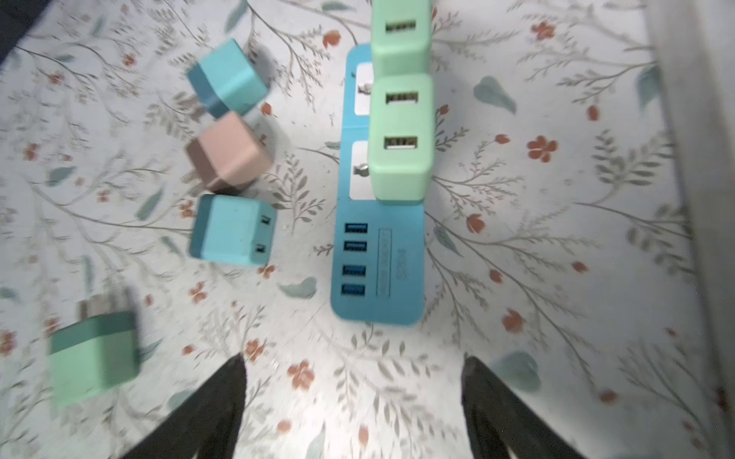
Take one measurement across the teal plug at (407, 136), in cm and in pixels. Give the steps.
True span ≈ 2.5 cm
Opposite edges: (368, 135), (434, 138)
Apparent span = √((434 − 368)² + (138 − 135)²) = 66 px
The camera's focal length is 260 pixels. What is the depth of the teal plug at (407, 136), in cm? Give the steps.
Distance = focal length × true span ÷ apparent span = 260 × 2.5 ÷ 66 = 9.8 cm
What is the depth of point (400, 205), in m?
0.139
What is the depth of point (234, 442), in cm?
8.3
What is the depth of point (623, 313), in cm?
13.6
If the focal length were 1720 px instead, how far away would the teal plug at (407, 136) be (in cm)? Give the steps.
Distance = focal length × true span ÷ apparent span = 1720 × 2.5 ÷ 66 = 65.2 cm
